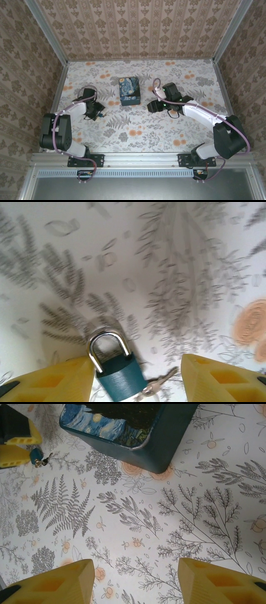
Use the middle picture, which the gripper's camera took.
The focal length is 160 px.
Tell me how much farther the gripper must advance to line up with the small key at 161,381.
About 13 mm.

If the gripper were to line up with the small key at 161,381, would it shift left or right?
Right.

